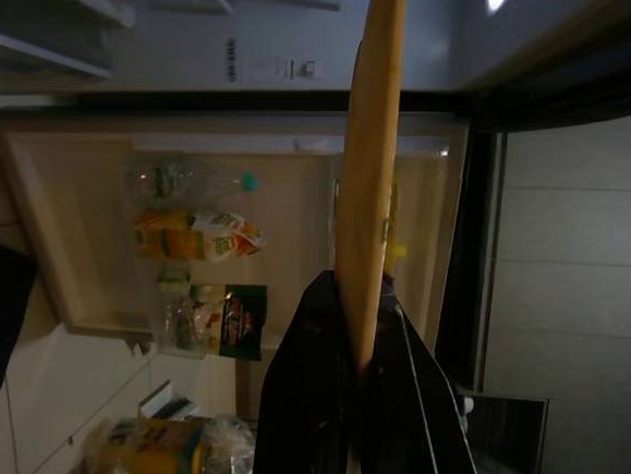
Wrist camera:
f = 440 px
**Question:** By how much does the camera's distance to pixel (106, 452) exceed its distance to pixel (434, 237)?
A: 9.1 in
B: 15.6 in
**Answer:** B

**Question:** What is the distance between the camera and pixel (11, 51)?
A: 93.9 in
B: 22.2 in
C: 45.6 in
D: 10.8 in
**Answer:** B

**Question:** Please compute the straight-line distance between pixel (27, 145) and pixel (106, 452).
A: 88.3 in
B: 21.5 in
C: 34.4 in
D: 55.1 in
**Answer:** C

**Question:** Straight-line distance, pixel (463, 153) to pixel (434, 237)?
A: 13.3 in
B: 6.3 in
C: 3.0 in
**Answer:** B

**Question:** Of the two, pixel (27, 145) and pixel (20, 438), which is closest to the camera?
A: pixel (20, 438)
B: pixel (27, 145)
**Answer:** B

